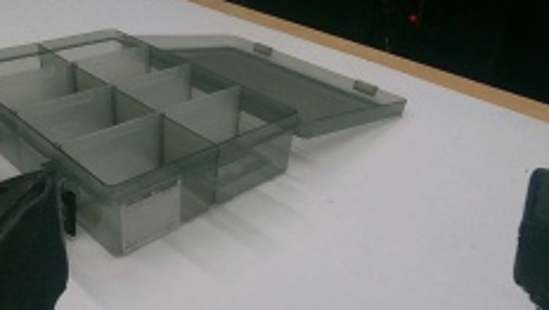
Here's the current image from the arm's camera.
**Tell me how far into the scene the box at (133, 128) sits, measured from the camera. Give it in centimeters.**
approx. 27.5 cm

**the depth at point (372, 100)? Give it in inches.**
approx. 16.8 in

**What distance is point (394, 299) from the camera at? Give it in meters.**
approx. 0.239 m

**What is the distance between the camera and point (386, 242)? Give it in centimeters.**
approx. 27.4 cm

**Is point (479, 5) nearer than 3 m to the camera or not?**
yep

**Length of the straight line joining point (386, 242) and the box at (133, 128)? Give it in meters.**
approx. 0.148 m

